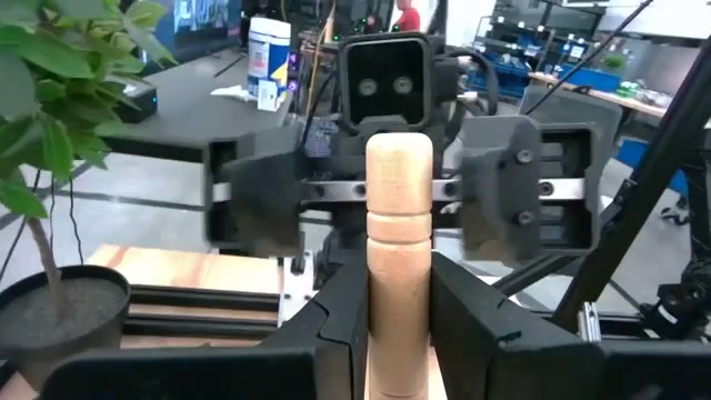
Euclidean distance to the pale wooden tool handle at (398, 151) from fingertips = 4.0 centimetres
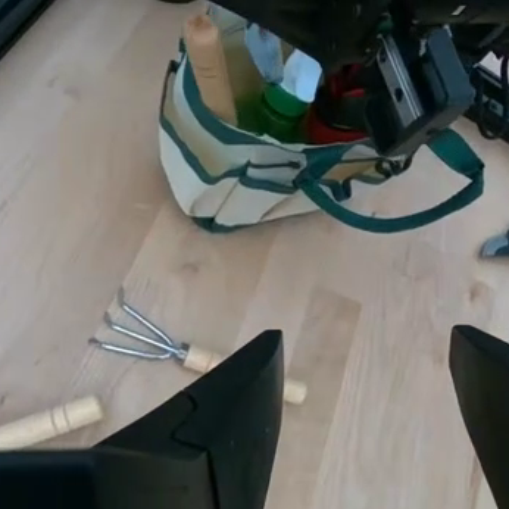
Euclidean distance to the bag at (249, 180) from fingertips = 20.5 centimetres
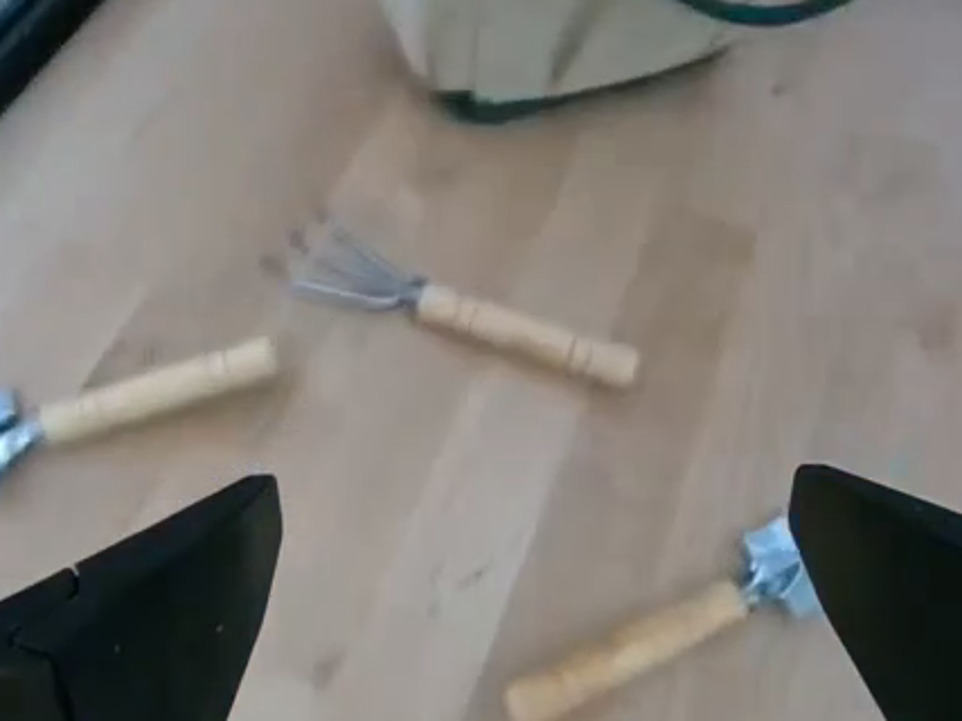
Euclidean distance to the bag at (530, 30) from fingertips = 23.4 centimetres
